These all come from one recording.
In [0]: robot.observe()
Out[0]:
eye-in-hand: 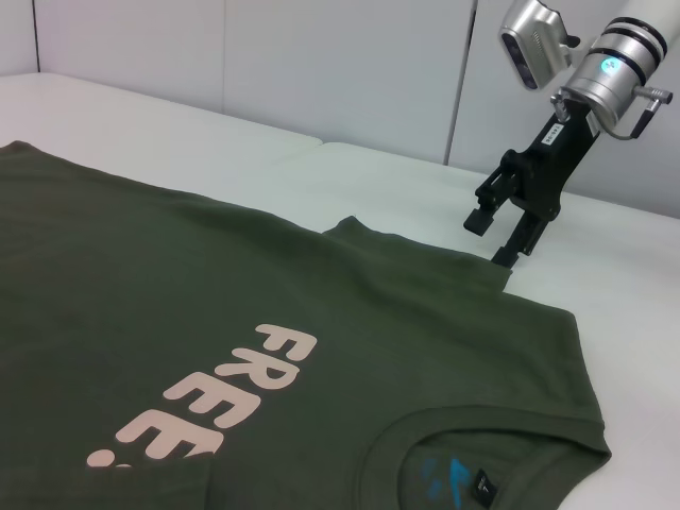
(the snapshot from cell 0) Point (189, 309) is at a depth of 0.471 m.
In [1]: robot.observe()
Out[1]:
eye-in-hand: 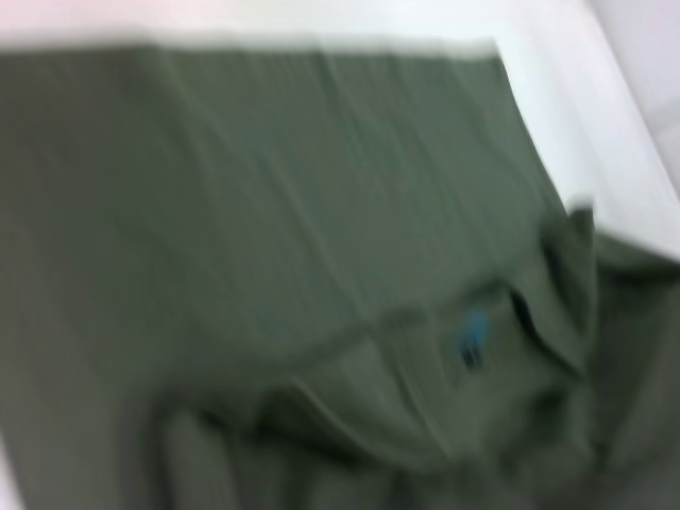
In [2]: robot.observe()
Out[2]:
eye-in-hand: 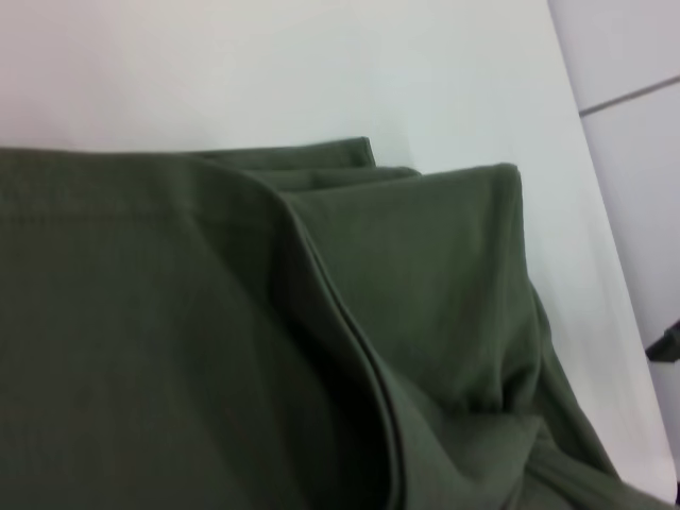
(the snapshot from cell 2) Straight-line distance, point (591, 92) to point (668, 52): 0.077 m.
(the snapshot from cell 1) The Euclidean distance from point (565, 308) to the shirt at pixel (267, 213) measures 0.294 m.
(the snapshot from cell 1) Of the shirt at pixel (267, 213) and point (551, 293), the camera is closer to the shirt at pixel (267, 213).
